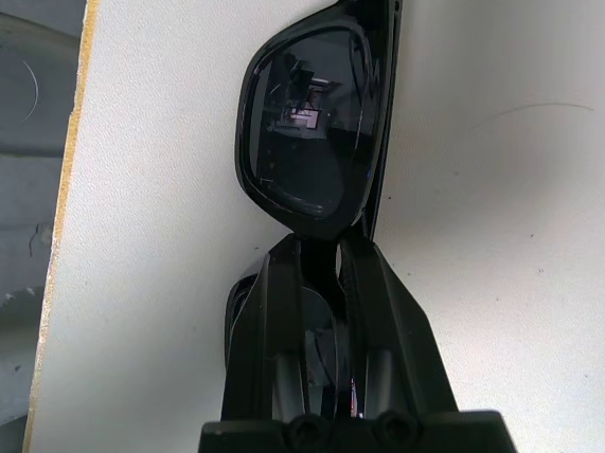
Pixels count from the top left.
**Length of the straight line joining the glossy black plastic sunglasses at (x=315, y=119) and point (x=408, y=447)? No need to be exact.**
approximately 0.10m

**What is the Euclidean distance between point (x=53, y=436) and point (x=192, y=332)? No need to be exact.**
approximately 0.08m

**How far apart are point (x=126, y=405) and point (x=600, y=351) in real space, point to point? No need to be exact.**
approximately 0.19m

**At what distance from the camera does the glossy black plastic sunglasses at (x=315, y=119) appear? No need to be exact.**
approximately 0.13m

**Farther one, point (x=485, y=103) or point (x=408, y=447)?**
point (x=485, y=103)

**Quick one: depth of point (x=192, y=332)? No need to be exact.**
approximately 0.16m

